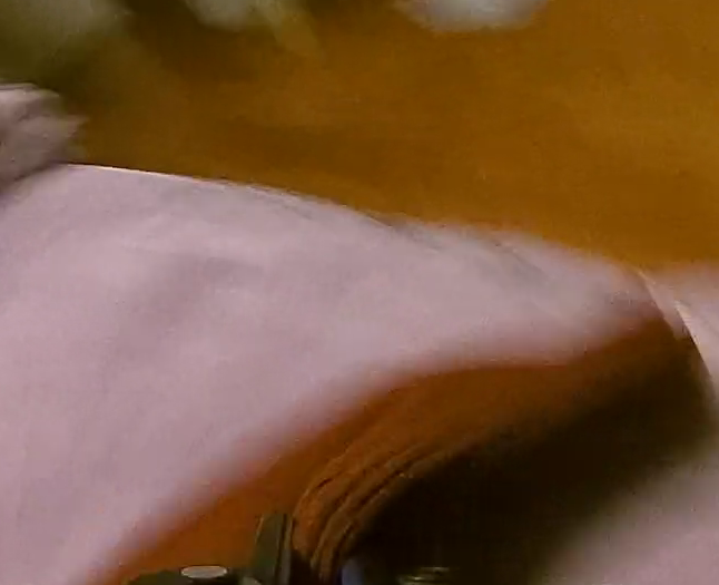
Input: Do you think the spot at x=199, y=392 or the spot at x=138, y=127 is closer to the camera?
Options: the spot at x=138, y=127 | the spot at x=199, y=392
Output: the spot at x=199, y=392
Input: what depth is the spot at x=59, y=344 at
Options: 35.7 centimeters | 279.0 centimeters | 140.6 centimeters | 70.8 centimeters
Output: 35.7 centimeters
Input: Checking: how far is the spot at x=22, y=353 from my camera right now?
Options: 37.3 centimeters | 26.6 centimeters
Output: 37.3 centimeters
